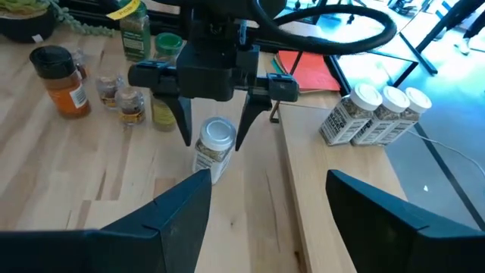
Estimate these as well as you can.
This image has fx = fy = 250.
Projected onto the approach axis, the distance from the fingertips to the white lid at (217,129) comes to 7.6 in.
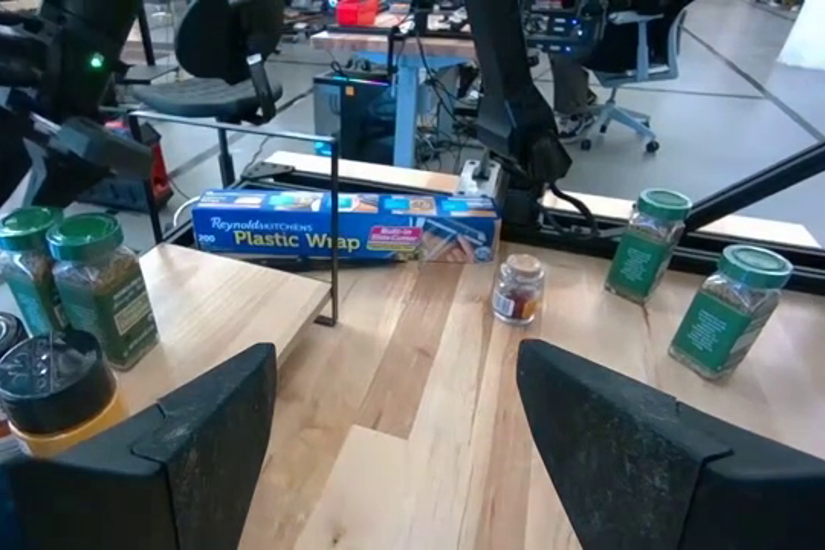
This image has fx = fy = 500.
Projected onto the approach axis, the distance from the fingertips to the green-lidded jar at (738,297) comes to 9.8 in.
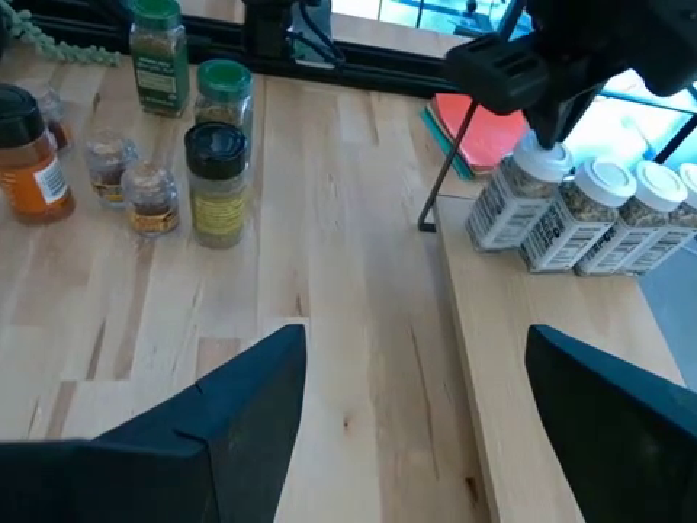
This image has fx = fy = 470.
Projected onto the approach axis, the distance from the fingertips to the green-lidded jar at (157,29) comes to 14.8 in.
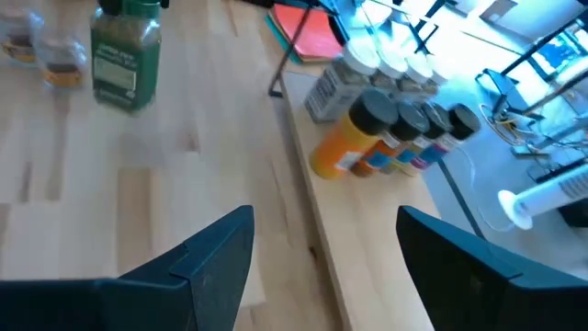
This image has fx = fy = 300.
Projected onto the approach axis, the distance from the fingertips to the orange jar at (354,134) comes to 7.7 in.
